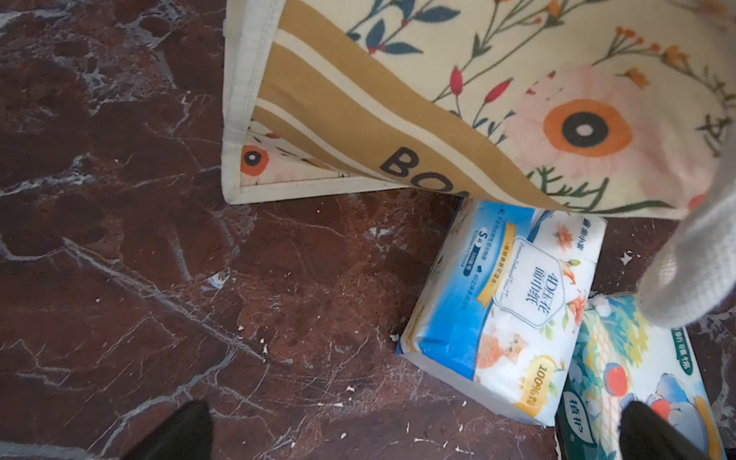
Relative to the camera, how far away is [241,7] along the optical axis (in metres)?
0.152

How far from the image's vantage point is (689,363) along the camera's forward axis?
0.852ft

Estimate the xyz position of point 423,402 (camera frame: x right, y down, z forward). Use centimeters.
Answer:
(4.0, 11.0, 28.5)

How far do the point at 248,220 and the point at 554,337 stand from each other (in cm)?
21.3

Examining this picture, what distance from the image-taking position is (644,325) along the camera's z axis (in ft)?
0.852

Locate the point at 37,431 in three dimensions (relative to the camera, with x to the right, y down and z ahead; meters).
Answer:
(-0.176, 0.101, 0.252)

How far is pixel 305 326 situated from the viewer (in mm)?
284

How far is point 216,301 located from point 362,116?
0.538 feet

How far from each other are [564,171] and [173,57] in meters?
0.290

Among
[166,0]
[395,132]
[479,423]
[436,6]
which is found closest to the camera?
[436,6]

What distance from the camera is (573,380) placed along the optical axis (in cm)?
26.4

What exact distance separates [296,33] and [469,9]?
66 millimetres

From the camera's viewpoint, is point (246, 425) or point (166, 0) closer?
point (246, 425)

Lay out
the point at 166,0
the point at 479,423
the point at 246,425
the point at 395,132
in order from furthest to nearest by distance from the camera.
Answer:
the point at 166,0
the point at 479,423
the point at 246,425
the point at 395,132

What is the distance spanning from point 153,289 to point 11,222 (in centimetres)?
9.0

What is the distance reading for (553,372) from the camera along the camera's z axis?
9.09 inches

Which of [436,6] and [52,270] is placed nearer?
[436,6]

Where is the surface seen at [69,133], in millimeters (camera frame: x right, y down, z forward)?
(-194, -61, 289)

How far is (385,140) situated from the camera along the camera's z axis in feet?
0.618

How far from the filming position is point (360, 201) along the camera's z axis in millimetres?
310

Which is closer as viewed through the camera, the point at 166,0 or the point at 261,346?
the point at 261,346

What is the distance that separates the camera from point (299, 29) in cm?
14.9

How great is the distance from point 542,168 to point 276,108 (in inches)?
5.06
